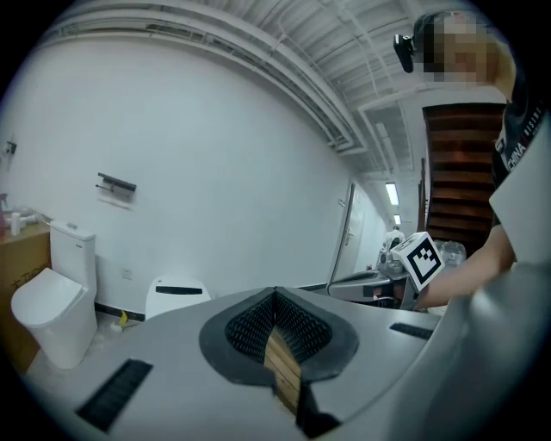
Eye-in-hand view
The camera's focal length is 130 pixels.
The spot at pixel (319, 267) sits 72.3 inches from the camera.
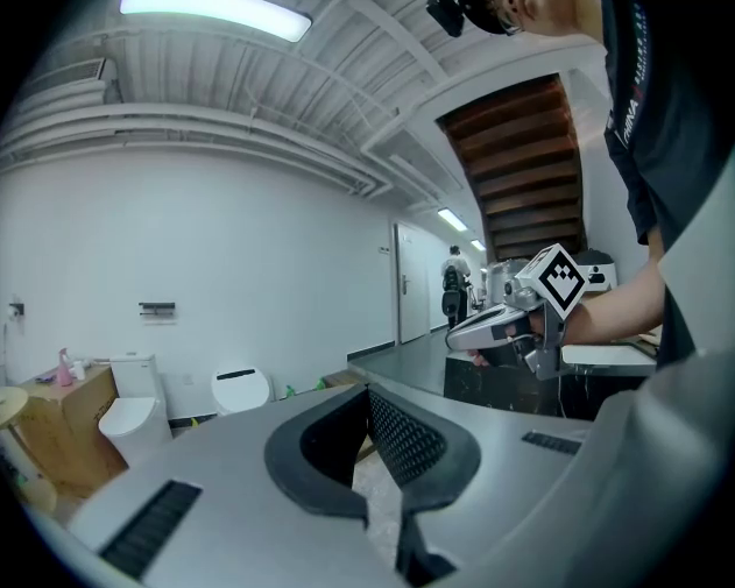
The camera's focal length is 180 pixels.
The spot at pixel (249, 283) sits 55.9 inches from the camera.
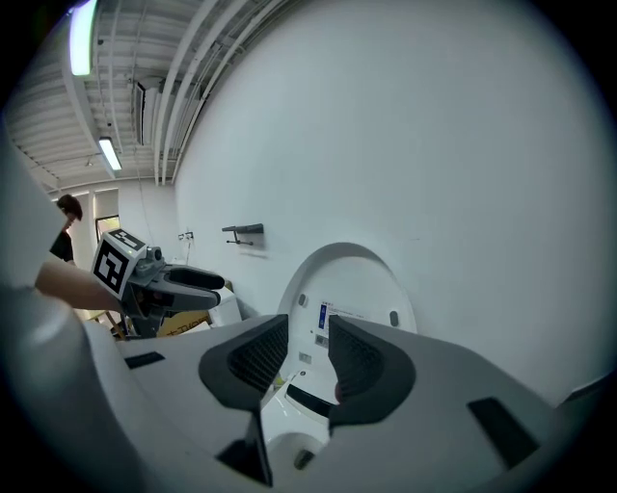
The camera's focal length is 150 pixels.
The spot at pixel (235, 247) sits 36.2 inches from the camera.
